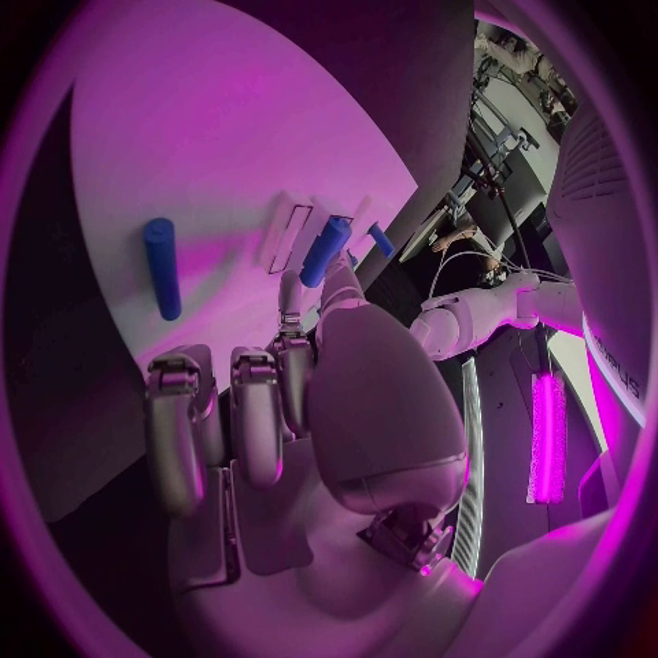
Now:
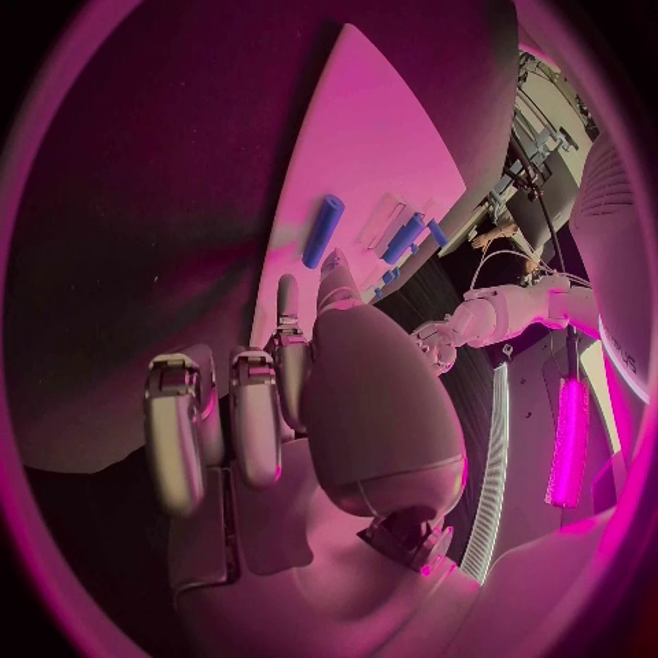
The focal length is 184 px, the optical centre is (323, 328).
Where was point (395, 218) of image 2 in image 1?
[303, 226]
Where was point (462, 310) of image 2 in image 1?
[419, 324]
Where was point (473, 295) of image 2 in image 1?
[432, 304]
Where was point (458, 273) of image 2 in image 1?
[423, 275]
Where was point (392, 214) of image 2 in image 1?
[292, 223]
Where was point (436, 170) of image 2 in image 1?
[365, 157]
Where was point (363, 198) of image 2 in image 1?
[237, 208]
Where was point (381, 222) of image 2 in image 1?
[279, 237]
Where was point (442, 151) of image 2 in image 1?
[367, 128]
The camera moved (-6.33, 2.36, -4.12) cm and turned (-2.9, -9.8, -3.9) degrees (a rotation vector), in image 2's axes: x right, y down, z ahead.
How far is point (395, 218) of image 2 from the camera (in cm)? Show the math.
Same point in image 1: (303, 226)
Lens distortion: too large to triangulate
Depth ≈ 16.8 cm
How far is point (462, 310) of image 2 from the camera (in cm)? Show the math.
Same point in image 1: (419, 324)
Lens distortion: too large to triangulate
Depth ≈ 34.6 cm
